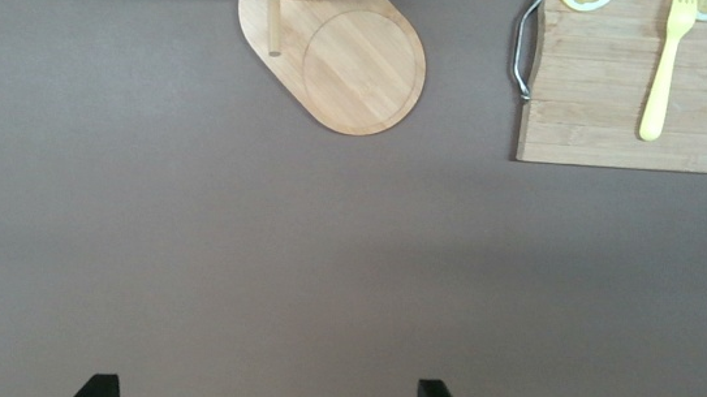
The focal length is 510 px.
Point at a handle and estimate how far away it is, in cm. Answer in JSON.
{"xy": [654, 116], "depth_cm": 52.9}
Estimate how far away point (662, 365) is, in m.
0.602
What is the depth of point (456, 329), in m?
0.595
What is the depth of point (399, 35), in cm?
52.4
